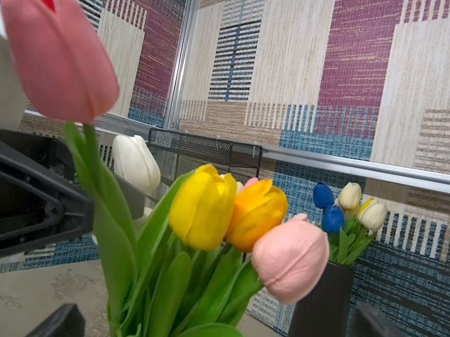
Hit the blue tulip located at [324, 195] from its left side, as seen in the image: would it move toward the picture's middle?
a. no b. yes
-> a
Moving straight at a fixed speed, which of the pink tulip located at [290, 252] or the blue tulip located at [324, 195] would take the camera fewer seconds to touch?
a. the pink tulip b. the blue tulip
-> a
